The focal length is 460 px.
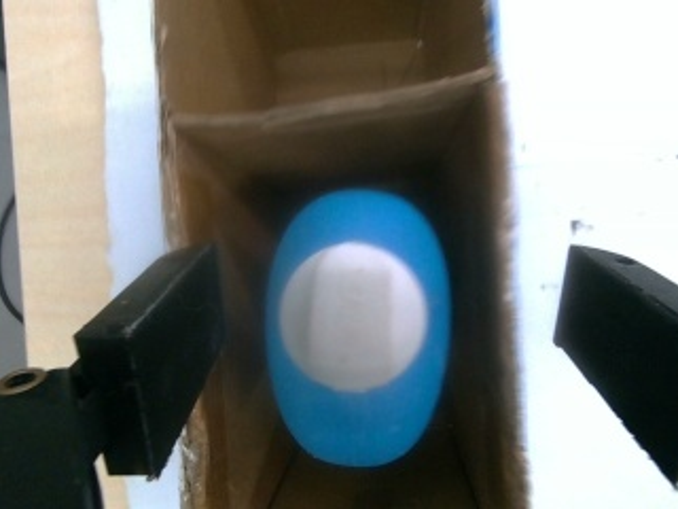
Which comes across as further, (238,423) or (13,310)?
(13,310)

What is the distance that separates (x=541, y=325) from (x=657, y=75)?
0.556ft

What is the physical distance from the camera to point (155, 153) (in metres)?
0.323

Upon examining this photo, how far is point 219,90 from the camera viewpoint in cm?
18.8

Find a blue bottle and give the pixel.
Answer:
(357, 425)

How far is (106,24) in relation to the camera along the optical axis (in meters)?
0.331

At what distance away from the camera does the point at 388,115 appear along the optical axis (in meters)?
0.147

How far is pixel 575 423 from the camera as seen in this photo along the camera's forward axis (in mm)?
277

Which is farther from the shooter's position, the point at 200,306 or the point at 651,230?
the point at 651,230

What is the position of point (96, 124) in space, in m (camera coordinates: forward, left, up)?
(0.340, 0.179, 0.096)

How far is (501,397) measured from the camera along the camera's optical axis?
128 millimetres

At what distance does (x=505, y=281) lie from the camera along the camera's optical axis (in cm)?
12.5

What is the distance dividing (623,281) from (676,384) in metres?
0.020

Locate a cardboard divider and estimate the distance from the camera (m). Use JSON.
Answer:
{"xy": [320, 117], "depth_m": 0.144}

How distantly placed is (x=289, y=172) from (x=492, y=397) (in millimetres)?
127

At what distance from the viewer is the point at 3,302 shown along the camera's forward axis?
44.55 inches

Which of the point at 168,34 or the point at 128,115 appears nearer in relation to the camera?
the point at 168,34

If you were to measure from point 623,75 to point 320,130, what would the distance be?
0.757ft

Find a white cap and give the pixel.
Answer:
[352,325]

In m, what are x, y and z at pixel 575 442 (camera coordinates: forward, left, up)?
(0.277, -0.144, -0.114)
